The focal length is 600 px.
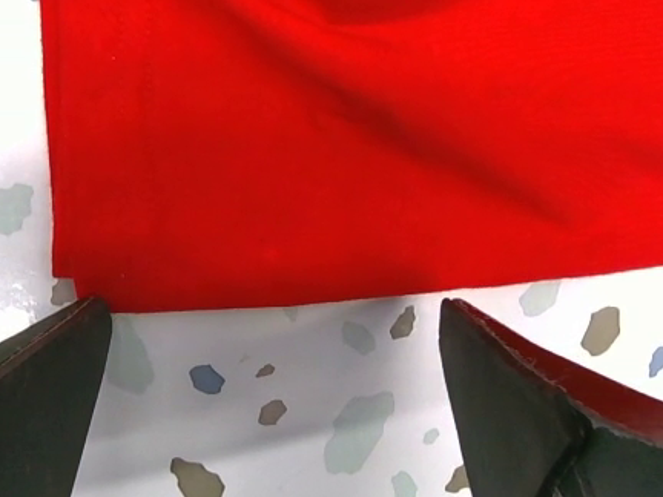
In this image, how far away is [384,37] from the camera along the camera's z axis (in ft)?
0.472

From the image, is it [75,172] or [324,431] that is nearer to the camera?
[75,172]

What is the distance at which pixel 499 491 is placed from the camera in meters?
0.110

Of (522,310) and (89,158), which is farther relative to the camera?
(522,310)

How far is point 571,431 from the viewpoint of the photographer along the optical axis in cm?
8.1

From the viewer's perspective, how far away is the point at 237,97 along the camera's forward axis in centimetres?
14.4

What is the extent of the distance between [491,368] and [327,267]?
2.28 inches

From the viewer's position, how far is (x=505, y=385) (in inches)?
4.13

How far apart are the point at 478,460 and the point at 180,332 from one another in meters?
0.079

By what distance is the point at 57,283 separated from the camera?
14.6cm

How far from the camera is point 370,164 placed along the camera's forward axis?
0.512 feet

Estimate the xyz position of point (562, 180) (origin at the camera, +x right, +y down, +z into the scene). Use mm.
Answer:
(64, -19, 167)

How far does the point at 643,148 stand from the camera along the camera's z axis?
0.171 m

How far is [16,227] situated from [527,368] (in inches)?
4.67

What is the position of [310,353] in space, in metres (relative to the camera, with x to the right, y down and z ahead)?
(-0.006, 0.028, 0.165)

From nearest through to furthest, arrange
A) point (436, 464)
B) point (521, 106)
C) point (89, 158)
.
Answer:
1. point (89, 158)
2. point (521, 106)
3. point (436, 464)

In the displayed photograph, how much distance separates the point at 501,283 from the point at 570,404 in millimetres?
88

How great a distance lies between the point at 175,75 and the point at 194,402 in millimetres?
85

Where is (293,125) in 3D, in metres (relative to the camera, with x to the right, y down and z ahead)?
(-0.010, -0.031, 0.149)

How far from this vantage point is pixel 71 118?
0.448 feet

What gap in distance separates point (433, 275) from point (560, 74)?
6.4 cm

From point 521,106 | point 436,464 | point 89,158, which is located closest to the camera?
point 89,158

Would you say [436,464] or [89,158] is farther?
[436,464]
